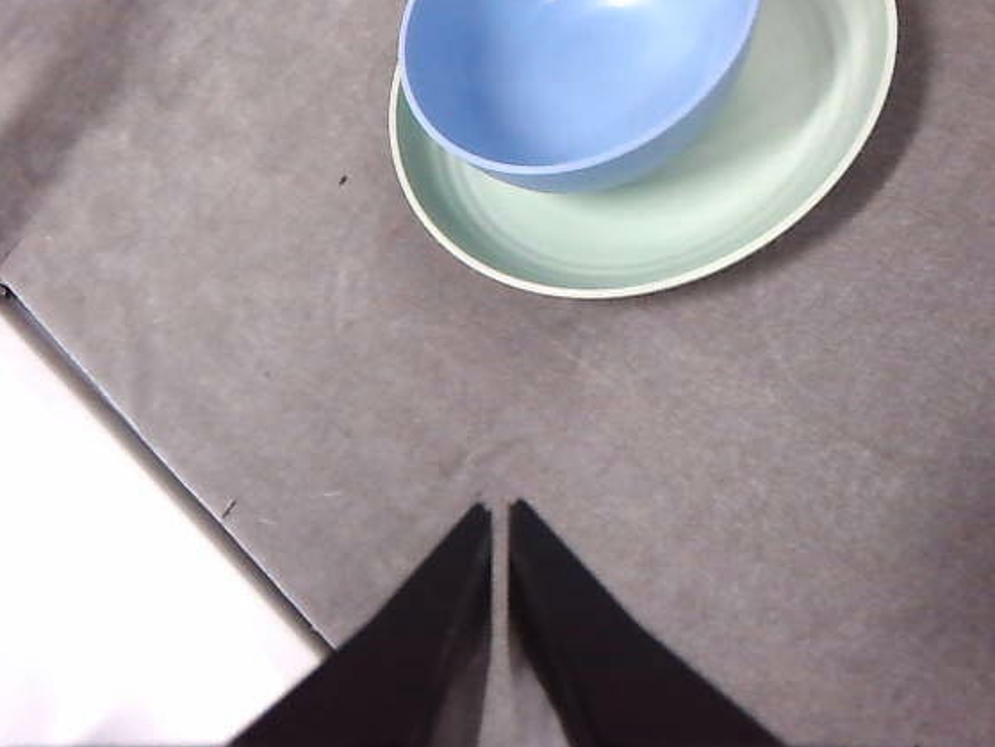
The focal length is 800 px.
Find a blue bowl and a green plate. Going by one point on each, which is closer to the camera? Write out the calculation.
Blue bowl: at (575, 40), depth ≈ 35.5 cm
Green plate: at (796, 120), depth ≈ 30.7 cm
Depths: 30.7 < 35.5
Closer: green plate
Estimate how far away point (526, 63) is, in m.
0.356
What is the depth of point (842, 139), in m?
0.294
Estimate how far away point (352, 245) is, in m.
0.372
